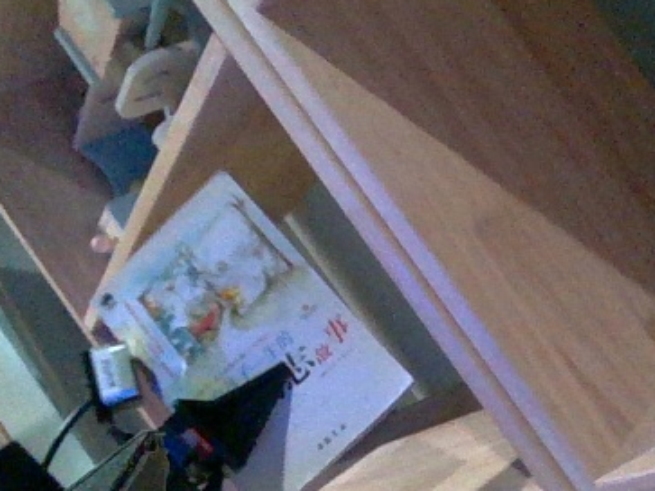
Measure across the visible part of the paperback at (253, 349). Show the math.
Actual size ≈ 20.6 cm
Opposite edges: (150, 240), (347, 447)
Apparent size = √((347 - 150)² + (447 - 240)²) = 286 px
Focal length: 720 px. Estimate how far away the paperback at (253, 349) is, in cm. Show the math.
Depth = focal length · actual size / apparent size = 720 · 20.6 / 286 = 51.9 cm
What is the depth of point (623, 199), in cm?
49.3
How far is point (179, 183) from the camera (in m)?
0.56
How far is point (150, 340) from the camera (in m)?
0.52
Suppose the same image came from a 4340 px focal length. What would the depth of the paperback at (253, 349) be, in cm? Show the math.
Depth = focal length · actual size / apparent size = 4340 · 20.6 / 286 = 312.6 cm
